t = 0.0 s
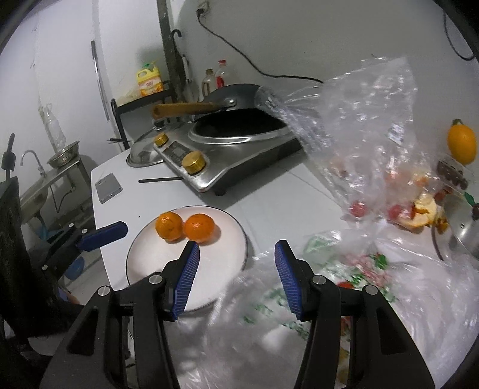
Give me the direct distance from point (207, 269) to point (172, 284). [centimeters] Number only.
16.8
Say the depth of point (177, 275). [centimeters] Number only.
8.2
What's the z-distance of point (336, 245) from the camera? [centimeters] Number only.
20.4
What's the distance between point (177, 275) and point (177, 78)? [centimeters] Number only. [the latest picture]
114.6
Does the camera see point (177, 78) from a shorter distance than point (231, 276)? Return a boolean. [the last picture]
false
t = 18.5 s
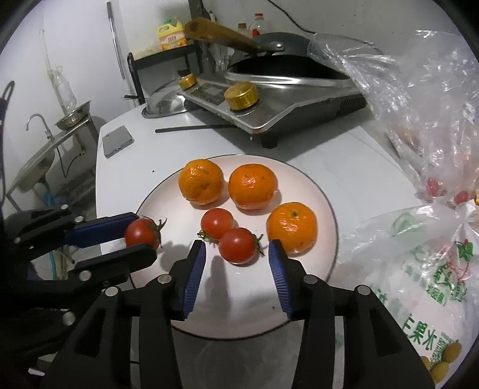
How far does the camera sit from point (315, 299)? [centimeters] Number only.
6.2
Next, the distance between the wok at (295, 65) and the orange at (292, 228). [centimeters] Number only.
32.2
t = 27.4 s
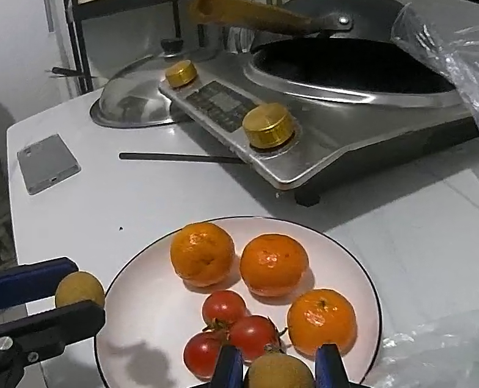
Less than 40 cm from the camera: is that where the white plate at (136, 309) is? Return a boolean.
true
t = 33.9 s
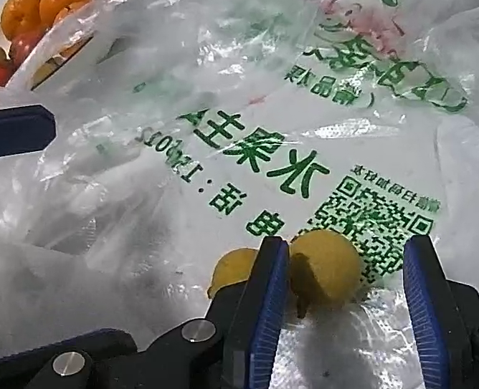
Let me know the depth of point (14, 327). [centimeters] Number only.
17.2
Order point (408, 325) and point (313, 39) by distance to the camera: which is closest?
point (408, 325)
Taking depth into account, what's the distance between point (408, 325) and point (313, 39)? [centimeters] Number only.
15.3
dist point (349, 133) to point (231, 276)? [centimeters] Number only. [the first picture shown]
26.6
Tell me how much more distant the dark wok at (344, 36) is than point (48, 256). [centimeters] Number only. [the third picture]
10.4
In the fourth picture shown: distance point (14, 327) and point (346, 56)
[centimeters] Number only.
20.7
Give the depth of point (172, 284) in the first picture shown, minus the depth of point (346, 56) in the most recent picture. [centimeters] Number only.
-13.7
